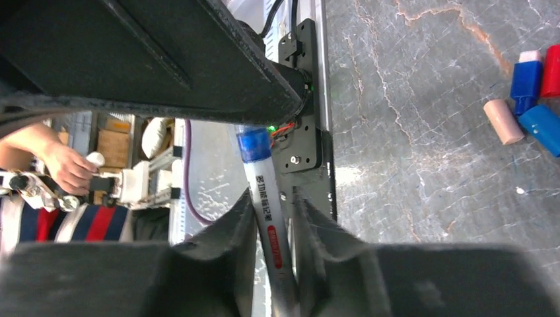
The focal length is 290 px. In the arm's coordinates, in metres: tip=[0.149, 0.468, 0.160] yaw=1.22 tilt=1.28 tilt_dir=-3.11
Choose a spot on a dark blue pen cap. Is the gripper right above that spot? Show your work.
Dark blue pen cap: pixel (539, 120)
Spot straight below the gripper: (414, 202)
Gap right in the image ≈ 0.090 m
Gap up in the image ≈ 0.045 m
Image right, in the arm's axes = (cos(yaw), sin(yaw)) = (cos(1.22), sin(1.22)) = (0.344, 0.939)
Image up, in the arm's axes = (-sin(yaw), cos(yaw)) = (-0.939, 0.344)
Move = gap right × image right + gap up × image up = 0.090 × (0.344, 0.939) + 0.045 × (-0.939, 0.344) = (-0.011, 0.100) m
Target = tip + move = (0.149, 0.468) + (-0.011, 0.100) = (0.138, 0.568) m
Distance to move = √((-0.011)² + 0.100²) = 0.101 m
Lined up (within 0.02 m)? 0.101 ≥ 0.02, so no
